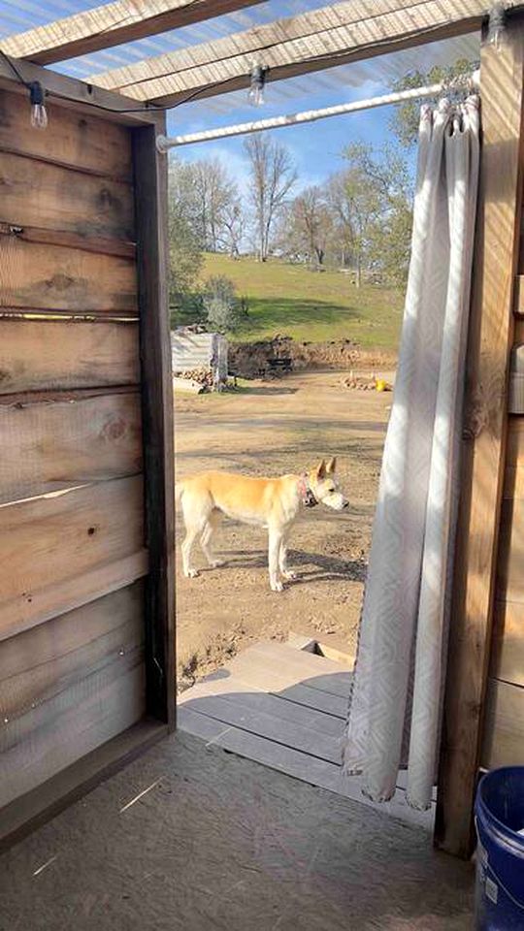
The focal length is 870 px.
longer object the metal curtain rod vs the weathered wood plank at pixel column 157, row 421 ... the weathered wood plank
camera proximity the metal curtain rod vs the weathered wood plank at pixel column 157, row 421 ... the metal curtain rod
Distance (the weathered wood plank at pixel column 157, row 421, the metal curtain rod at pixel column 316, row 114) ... 112 centimeters
